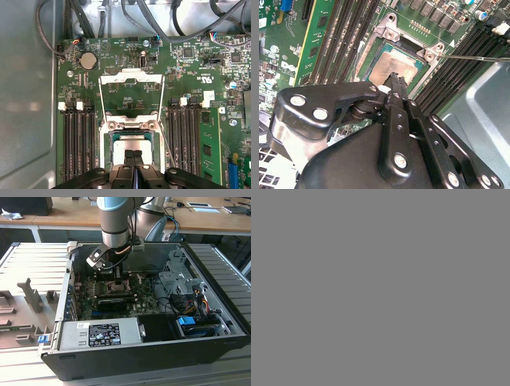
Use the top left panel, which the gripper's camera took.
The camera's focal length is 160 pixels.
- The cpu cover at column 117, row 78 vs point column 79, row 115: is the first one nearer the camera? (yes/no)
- yes
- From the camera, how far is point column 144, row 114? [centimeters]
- 18.6 cm
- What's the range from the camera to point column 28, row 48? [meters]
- 0.142 m
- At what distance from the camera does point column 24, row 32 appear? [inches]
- 5.4 in
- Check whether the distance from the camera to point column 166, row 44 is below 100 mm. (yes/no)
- no
